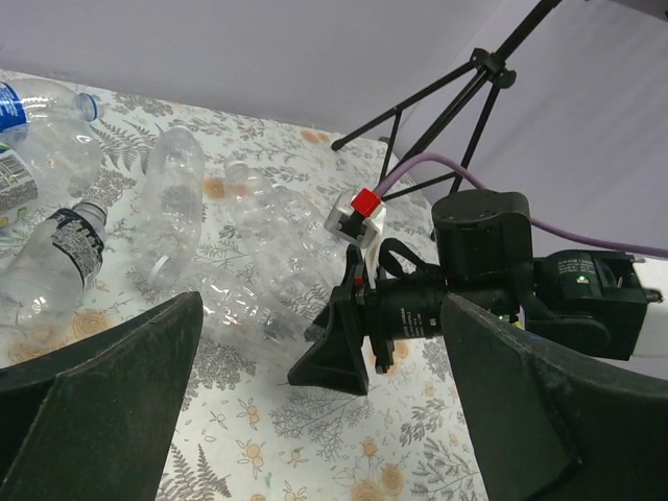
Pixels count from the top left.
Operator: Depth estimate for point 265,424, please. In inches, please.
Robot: 15.3 inches
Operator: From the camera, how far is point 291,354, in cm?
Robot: 45.3 centimeters
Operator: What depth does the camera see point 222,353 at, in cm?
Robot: 40.8 centimeters
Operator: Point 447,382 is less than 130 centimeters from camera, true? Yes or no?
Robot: Yes
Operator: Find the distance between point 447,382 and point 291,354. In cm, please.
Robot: 24.0 centimeters
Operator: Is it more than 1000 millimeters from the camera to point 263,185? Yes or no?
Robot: No
